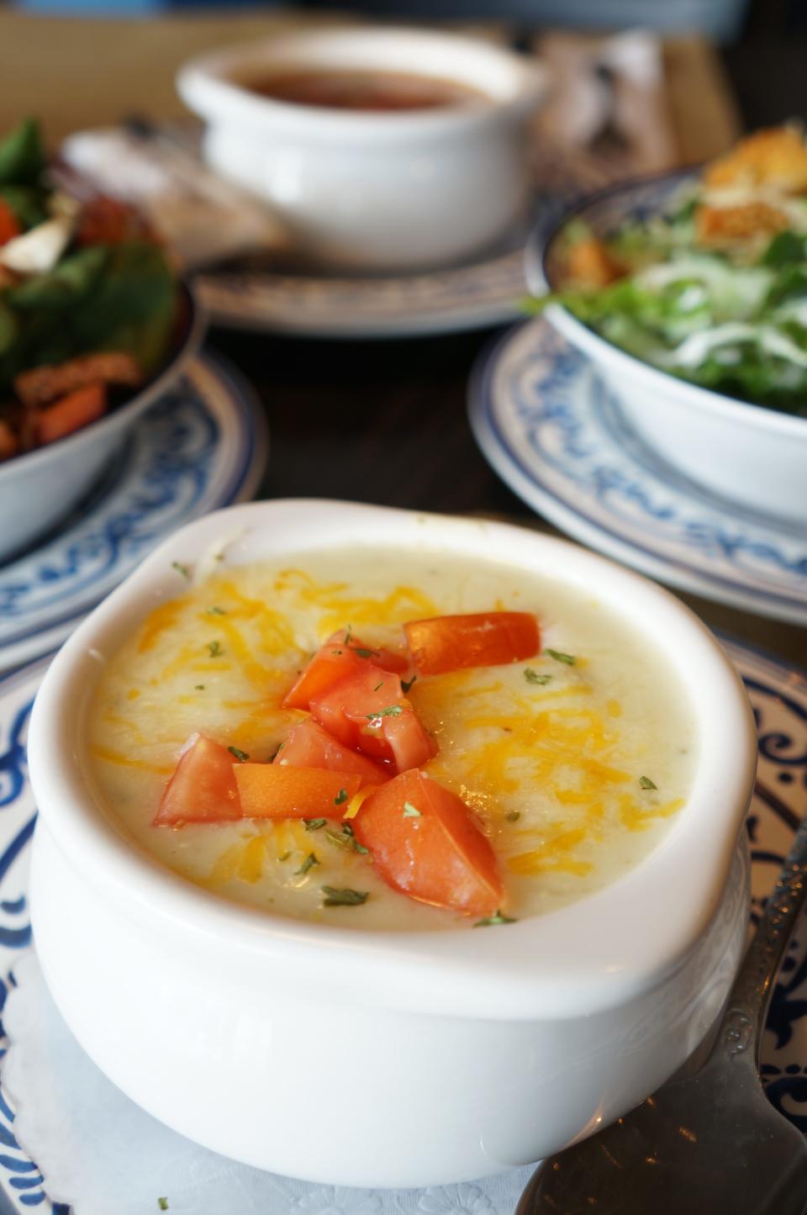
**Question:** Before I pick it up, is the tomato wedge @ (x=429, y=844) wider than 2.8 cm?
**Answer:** Nope

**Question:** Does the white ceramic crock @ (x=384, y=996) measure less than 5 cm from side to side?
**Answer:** Nope

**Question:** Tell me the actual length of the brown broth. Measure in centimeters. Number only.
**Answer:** 9.2

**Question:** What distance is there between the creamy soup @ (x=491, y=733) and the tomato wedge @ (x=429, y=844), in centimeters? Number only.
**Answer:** 3.7

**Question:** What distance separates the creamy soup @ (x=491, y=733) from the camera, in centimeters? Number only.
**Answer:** 32.8

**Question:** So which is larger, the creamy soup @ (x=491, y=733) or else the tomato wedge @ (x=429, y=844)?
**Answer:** creamy soup

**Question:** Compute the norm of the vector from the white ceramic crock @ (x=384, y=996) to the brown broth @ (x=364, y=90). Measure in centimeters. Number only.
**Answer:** 49.8

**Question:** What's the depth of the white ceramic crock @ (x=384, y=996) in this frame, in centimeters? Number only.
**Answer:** 27.5

